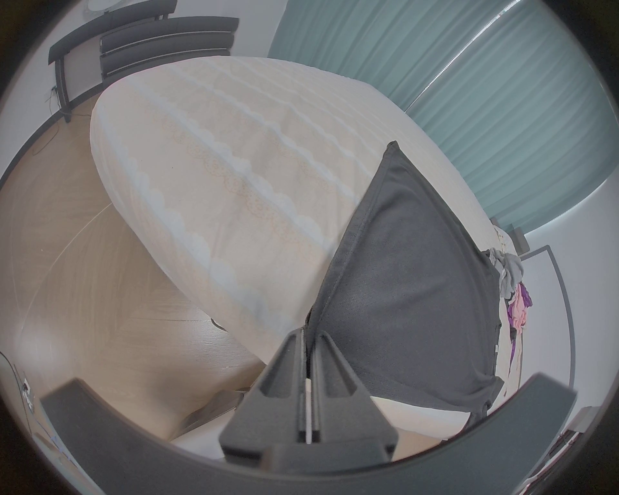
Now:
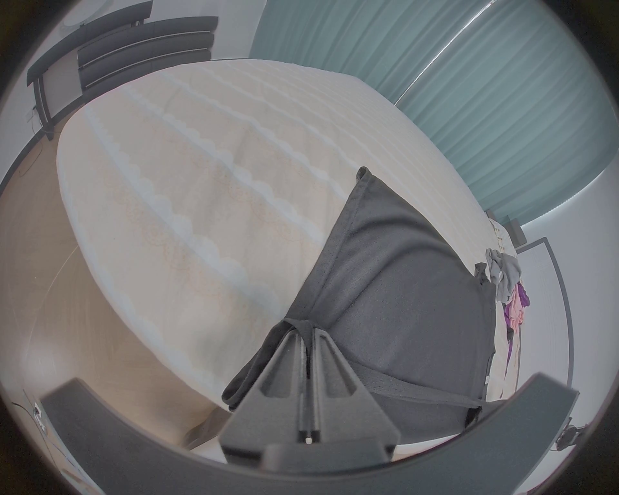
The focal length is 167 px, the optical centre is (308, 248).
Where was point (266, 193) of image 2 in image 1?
[308, 156]
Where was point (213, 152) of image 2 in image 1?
[263, 122]
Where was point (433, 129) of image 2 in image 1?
[441, 137]
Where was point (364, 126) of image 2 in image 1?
[380, 125]
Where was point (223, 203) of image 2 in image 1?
[275, 157]
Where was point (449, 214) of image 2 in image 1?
[454, 209]
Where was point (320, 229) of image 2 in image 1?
[351, 190]
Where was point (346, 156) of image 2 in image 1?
[366, 144]
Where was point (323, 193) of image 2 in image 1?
[351, 166]
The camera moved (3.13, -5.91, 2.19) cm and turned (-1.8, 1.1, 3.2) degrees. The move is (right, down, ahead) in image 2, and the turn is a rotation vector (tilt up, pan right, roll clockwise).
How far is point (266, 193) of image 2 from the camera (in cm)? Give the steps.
Same point in image 1: (308, 156)
Lens distortion: too large to triangulate
Depth ≈ 15.6 cm
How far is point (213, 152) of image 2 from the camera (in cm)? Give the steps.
Same point in image 1: (263, 122)
Lens distortion: too large to triangulate
Depth ≈ 14.6 cm
